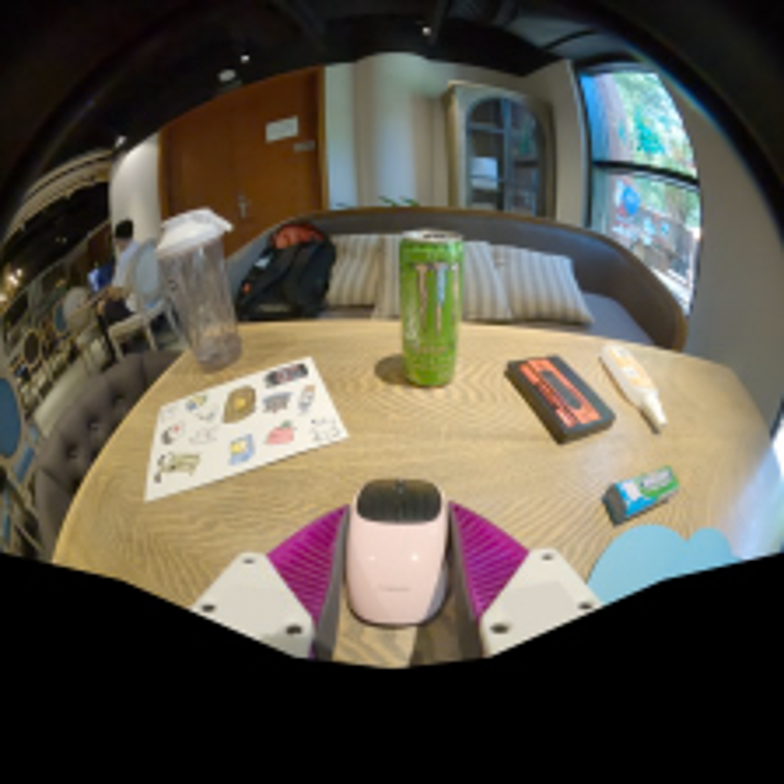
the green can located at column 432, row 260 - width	5 centimeters
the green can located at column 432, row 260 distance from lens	24 centimeters
